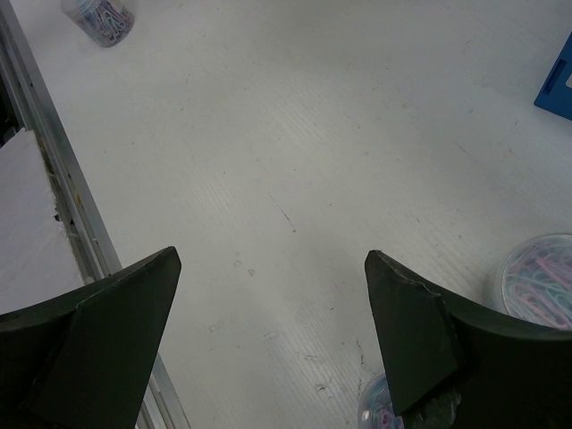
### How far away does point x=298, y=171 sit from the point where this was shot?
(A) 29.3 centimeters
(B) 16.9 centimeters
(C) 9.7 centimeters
(A)

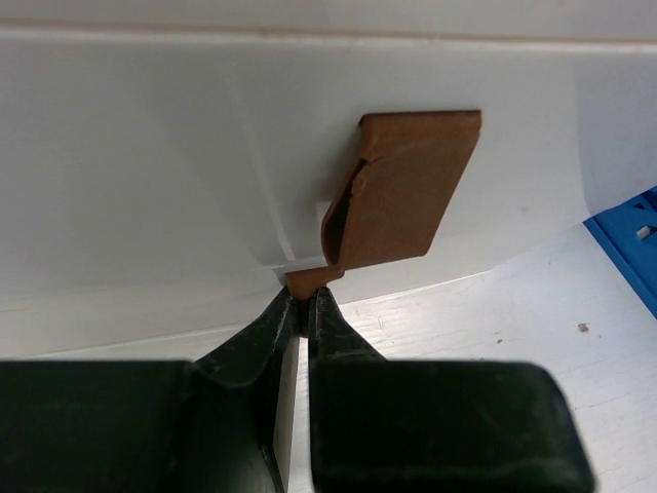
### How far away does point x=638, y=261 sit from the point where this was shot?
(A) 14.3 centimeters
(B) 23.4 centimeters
(B)

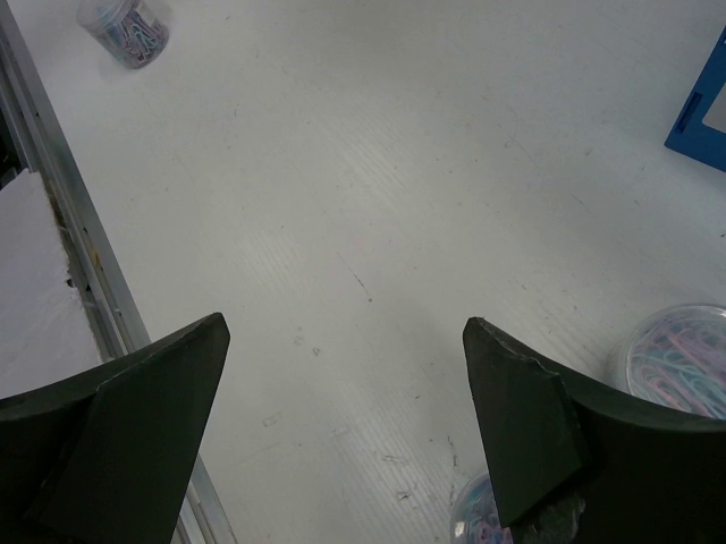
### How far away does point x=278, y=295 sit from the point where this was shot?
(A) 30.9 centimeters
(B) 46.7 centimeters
(A)

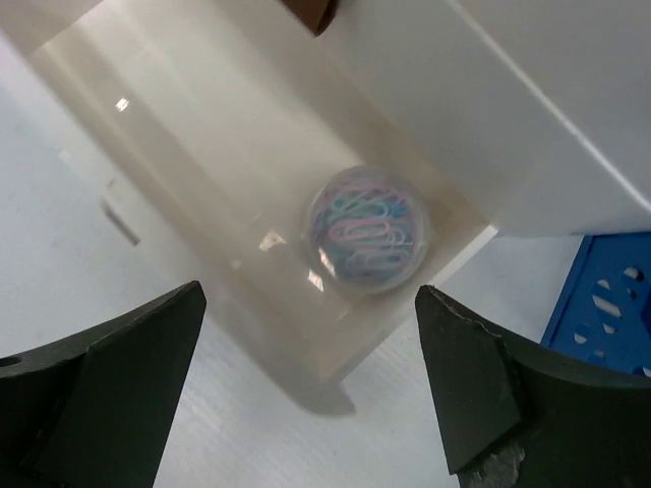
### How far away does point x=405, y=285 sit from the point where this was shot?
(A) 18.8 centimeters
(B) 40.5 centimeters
(A)

